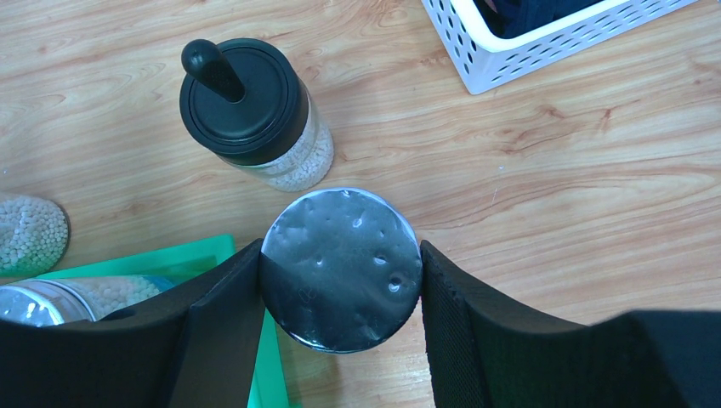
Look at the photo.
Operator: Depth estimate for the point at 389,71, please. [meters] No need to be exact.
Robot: Approximately 0.29 m.
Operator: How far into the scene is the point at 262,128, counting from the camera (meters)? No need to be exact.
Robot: Approximately 0.18 m.
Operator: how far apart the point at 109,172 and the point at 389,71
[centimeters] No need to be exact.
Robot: Approximately 25 cm.
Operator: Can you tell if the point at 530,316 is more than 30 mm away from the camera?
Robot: Yep.
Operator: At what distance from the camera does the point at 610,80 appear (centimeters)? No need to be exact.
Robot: Approximately 27 cm.
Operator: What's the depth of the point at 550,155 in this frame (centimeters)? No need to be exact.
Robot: Approximately 27 cm.
